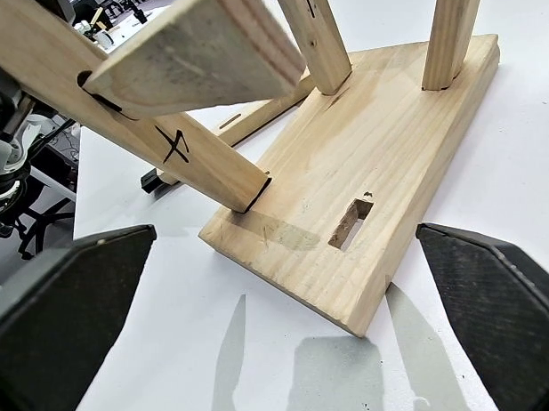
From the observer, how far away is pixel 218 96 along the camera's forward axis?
9.1 centimetres

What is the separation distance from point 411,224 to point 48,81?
0.607 feet

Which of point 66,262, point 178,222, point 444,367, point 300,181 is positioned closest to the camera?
point 66,262

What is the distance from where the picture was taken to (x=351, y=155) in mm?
186

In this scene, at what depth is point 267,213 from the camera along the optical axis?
0.632ft

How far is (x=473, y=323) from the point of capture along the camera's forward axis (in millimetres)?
68

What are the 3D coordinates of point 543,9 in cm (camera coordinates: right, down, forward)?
(22.7, -16.7, 22.0)

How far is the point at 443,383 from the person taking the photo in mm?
114

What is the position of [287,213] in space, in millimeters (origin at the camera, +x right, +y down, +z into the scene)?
(9, 6, 182)

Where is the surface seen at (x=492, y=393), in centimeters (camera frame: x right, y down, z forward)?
(5.2, 4.5, 6.1)

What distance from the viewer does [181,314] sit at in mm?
209

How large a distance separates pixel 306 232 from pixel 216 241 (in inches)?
2.89

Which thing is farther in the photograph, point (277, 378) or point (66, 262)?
point (277, 378)

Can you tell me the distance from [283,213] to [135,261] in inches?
4.43

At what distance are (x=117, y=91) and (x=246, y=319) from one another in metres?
0.147

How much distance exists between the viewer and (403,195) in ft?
0.485

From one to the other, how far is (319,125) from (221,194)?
10.1 cm

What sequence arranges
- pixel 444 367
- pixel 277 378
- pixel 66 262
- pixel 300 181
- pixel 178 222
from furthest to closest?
pixel 178 222 → pixel 300 181 → pixel 277 378 → pixel 444 367 → pixel 66 262

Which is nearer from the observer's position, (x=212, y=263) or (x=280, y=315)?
(x=280, y=315)

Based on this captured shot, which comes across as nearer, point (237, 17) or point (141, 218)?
point (237, 17)

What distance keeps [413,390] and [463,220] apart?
0.306 ft

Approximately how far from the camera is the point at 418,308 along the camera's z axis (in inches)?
5.34

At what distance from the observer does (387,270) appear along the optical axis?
0.466ft
